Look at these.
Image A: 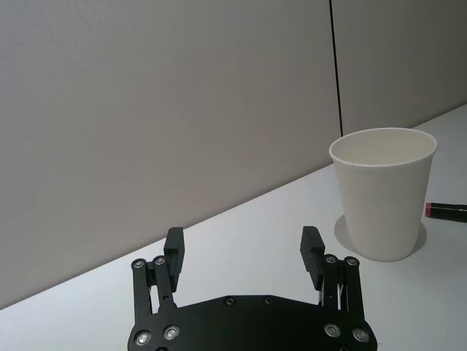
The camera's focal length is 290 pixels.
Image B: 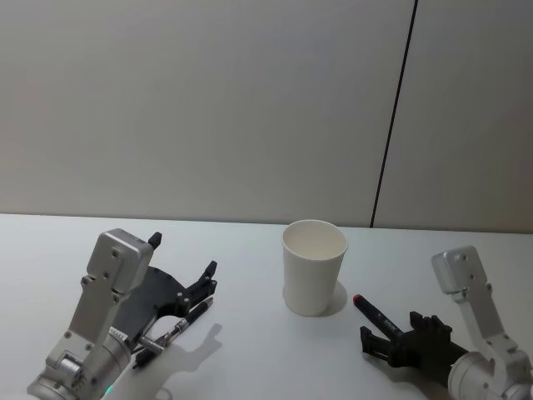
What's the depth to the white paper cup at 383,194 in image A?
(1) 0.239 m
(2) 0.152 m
1
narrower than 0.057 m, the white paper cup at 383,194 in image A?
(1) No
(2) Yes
1
